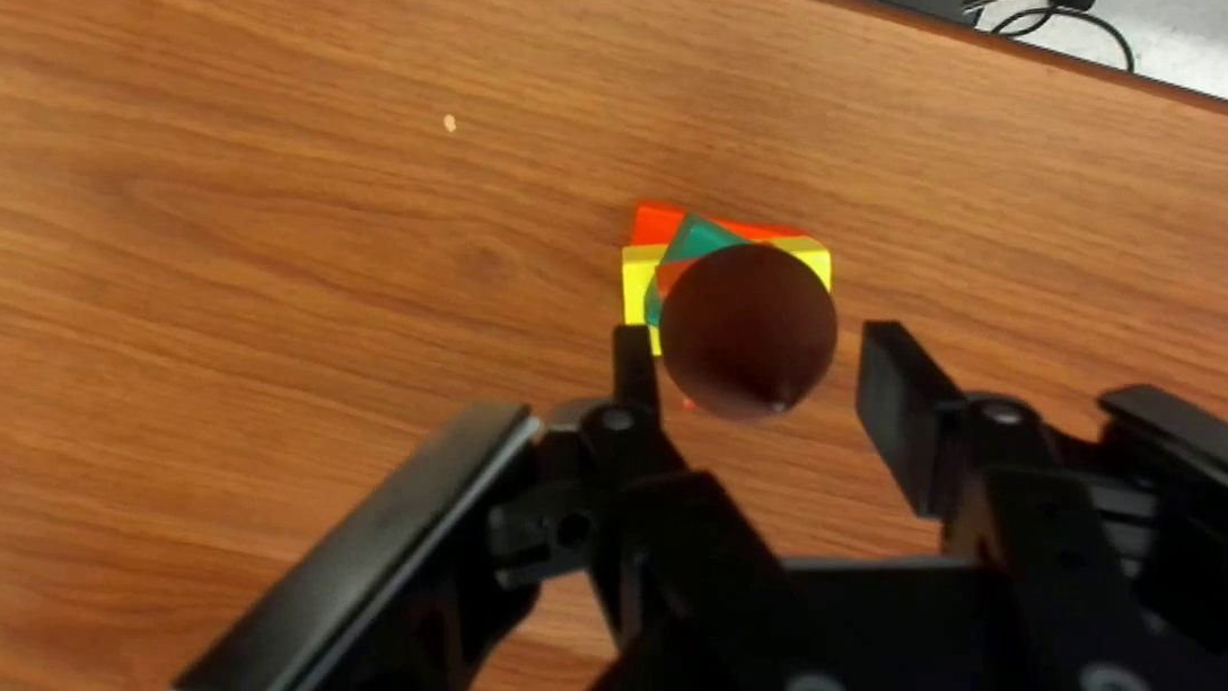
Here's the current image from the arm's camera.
| estimated width of the brown cone | 37 millimetres |
